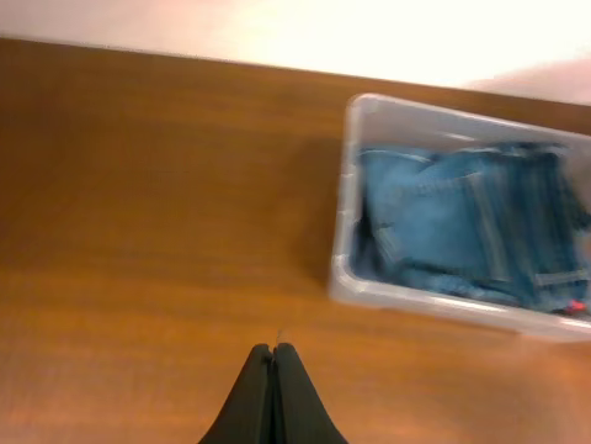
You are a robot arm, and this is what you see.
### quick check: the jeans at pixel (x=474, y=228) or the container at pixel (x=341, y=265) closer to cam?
container

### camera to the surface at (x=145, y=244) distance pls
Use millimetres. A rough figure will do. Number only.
561

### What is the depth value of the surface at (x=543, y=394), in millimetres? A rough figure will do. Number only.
550

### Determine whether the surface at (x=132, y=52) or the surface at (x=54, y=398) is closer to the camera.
surface at (x=54, y=398)

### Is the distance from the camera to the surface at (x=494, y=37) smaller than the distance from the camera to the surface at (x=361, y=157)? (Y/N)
N

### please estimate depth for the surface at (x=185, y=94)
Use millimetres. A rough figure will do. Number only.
684

